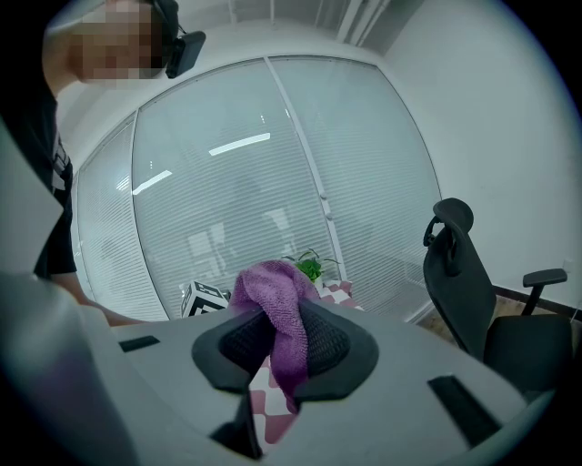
### the spot at pixel (275, 301) further than 3.9 cm from cam
[A] Yes
[B] No
A

### At what distance from the camera does the spot at pixel (268, 296) appear?
[A] 34.0 cm
[B] 17.0 cm
[C] 68.1 cm
[D] 8.5 cm
D

### Find the depth of the spot at pixel (300, 317).
[A] 15.1 cm
[B] 8.5 cm
B

